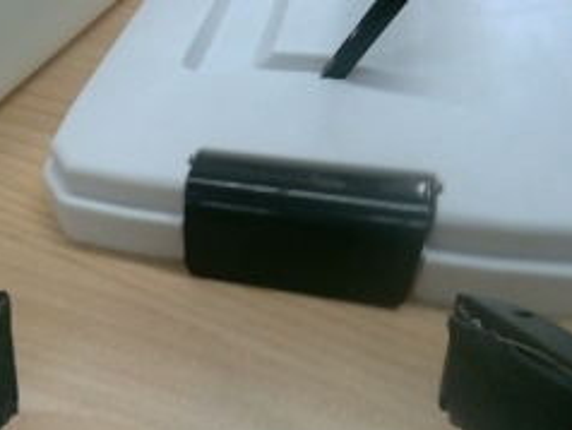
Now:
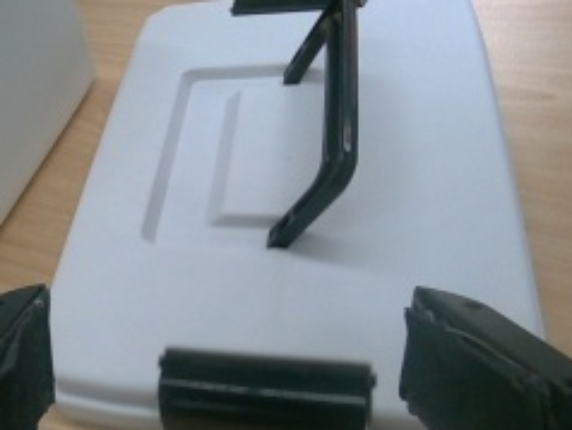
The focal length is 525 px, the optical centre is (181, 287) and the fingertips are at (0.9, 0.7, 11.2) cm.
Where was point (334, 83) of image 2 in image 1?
out of view
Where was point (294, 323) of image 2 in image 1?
[346, 138]
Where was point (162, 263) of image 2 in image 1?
[203, 85]
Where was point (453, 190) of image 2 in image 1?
[530, 44]
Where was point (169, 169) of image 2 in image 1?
[220, 17]
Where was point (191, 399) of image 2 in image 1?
[221, 200]
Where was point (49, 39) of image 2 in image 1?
out of view
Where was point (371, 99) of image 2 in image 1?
out of view
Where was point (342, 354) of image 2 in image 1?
[399, 165]
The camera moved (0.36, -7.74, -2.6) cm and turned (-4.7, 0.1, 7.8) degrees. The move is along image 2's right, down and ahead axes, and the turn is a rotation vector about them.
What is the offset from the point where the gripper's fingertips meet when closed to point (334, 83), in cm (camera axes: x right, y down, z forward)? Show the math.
Match in image 1: out of view, so can't triangulate
Estimated depth ≈ 18.6 cm
Right of the camera = (x − centre x) × depth ÷ focal length = (334 − 181) × 18.6 ÷ 525 = 5.4 cm
Down from the camera = (y − centre y) × depth ÷ focal length = (83 − 287) × 18.6 ÷ 525 = -7.2 cm
Offset = (right, down, depth) − fingertips = (5.4, -7.2, 18.6) − (0.9, 0.7, 11.2) = (4.5, -7.9, 7.4) cm
Between the fingers? no
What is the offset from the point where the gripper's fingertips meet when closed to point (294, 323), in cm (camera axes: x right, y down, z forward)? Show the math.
Match in image 1: (346, 138)
Lens distortion: small
With the camera's turn undone = (346, 138) rotated by (4.7, -0.1, -7.8) degrees = (324, 69)
Disparity in y = 69 − 323 = -254 px
Pixels from centre = 69 − 287 = -218 px
Depth = (focal length × move down − pixels from centre × move ahead) ÷ disparity = (525 × (-7.74) − (-218) × (-2.6)) ÷ (-254) = (-4063.5 − 566.8) ÷ (-254) = -4630.3 ÷ (-254) = 18.2 cm
Right of the camera = (x − centre x) × depth ÷ focal length = (294 − 181) × 18.2 ÷ 525 = 3.9 cm
Down from the camera = (y − centre y) × depth ÷ focal length = (323 − 287) × 18.2 ÷ 525 = 1.2 cm
Offset = (right, down, depth) − fingertips = (3.9, 1.2, 18.2) − (0.9, 0.7, 11.2) = (3.0, 0.5, 7.0) cm
Between the fingers? no
